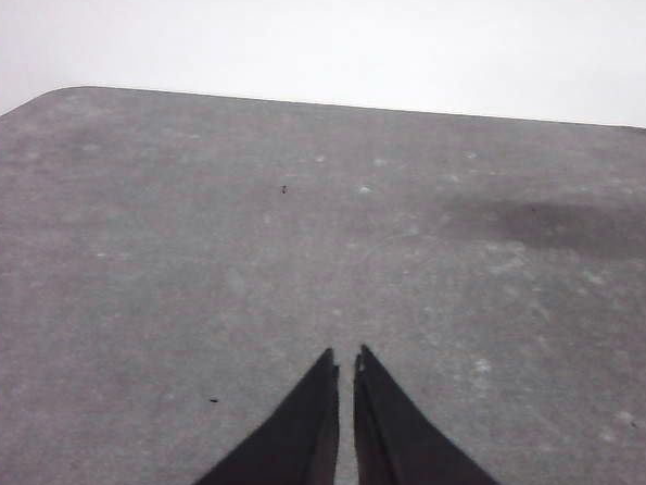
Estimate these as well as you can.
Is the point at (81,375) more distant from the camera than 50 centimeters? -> no
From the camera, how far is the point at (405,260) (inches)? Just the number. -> 14.8
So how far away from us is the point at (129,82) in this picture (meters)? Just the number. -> 0.699
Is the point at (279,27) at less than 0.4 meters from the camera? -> no
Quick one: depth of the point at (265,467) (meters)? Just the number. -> 0.076
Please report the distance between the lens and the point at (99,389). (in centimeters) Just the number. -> 26.2
